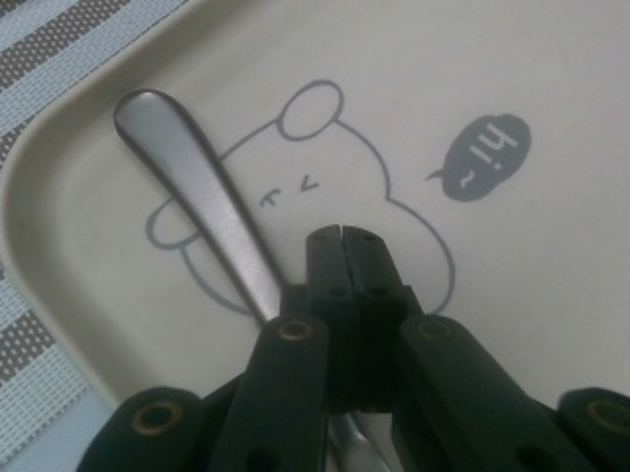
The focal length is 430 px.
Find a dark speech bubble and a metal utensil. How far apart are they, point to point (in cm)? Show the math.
Dark speech bubble: at (489, 150), depth ≈ 12.1 cm
Metal utensil: at (158, 130), depth ≈ 11.7 cm
Difference across the image ≈ 9.3 cm
Depth difference = 12.1 - 11.7 = 0.4 cm
Straight-line distance = √(difference across the image² + depth difference²) = √(9.3² + 0.4²) = 9.3 cm
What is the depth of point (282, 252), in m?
0.114
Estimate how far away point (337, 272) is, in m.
0.082
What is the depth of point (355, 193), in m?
0.118
